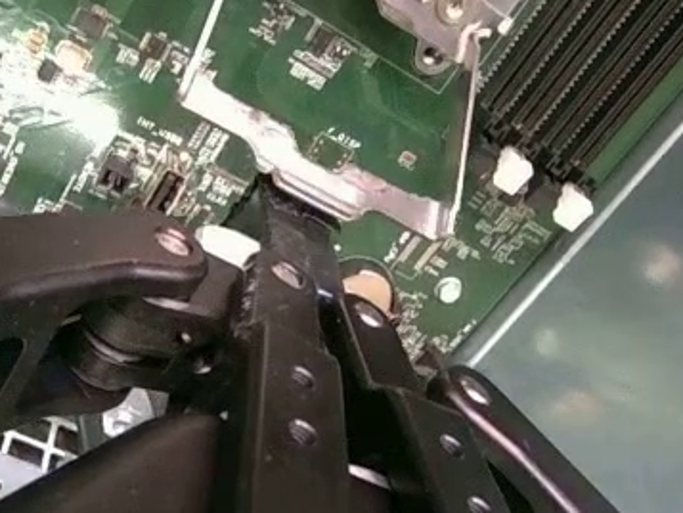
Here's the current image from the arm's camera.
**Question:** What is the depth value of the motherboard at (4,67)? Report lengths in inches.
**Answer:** 7.0 inches.

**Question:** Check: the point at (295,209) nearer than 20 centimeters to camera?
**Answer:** Yes.

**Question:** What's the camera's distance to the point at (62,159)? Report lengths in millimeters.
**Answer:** 191 millimeters.

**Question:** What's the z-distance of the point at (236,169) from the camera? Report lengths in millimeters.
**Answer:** 201 millimeters.

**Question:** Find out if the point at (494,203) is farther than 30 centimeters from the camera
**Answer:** No.

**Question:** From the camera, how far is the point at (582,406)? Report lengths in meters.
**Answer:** 0.195 meters.

